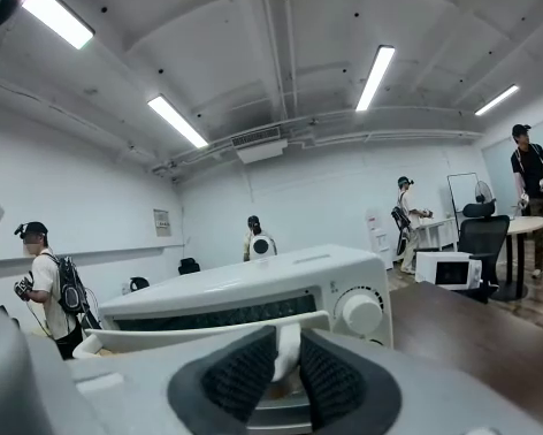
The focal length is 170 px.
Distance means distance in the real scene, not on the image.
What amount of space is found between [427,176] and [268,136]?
3.642 m

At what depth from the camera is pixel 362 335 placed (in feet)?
0.444

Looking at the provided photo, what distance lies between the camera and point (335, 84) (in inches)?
104.24

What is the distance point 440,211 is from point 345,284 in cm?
471.8

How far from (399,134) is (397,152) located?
0.422 m

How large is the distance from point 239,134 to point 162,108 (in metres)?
1.482

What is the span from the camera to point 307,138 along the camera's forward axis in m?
3.348

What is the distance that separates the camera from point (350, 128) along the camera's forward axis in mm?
3320

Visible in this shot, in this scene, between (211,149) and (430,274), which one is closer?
(430,274)

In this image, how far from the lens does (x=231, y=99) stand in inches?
104.69

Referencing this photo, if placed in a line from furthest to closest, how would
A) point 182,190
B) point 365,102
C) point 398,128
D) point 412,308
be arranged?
1. point 182,190
2. point 398,128
3. point 365,102
4. point 412,308

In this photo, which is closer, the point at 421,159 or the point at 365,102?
the point at 365,102

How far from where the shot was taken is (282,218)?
3.644m

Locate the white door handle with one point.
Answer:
(288,344)

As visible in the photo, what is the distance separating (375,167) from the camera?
340.7 cm

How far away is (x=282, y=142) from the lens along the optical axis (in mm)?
3257

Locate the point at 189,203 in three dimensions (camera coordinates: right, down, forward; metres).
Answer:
(-2.007, -0.381, 4.128)

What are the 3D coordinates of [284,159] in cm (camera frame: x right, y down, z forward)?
(27.8, -128.7, 380.2)
